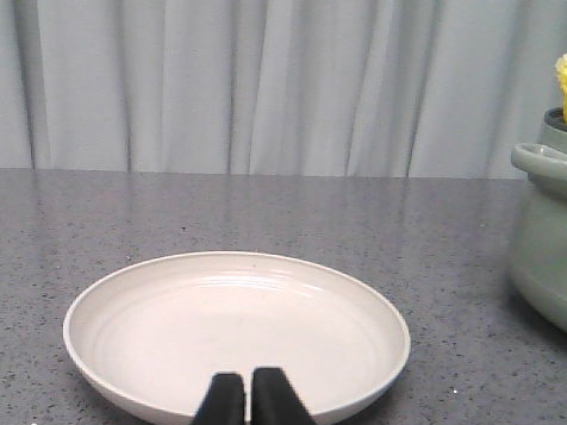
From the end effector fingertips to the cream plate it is 26.2 centimetres.
